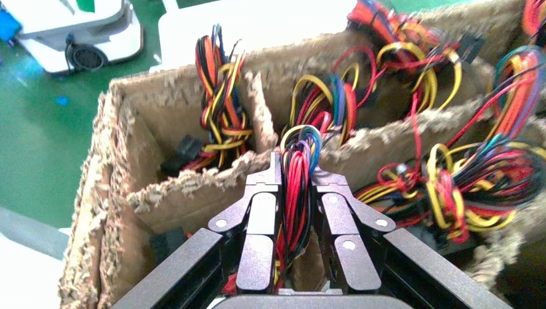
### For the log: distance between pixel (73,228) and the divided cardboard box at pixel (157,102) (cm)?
11.8 cm

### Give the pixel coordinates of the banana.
There isn't a banana in this view.

